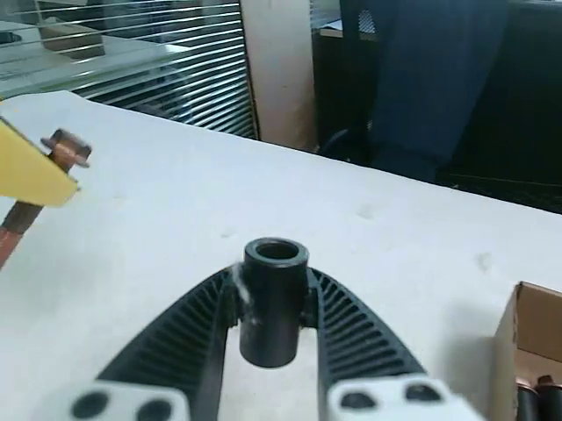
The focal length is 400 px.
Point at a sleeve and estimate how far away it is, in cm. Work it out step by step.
Location: (273, 303)
Edges: (271, 238), (271, 367)
Size in the image = 367 − 238 = 129 px
Real size ≈ 4.2 cm
Depth = focal length × real size ÷ size in the image = 400 × 4.2 ÷ 129 = 13.0 cm
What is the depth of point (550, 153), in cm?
53.4
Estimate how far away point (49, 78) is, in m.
0.74
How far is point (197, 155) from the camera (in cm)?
49.8
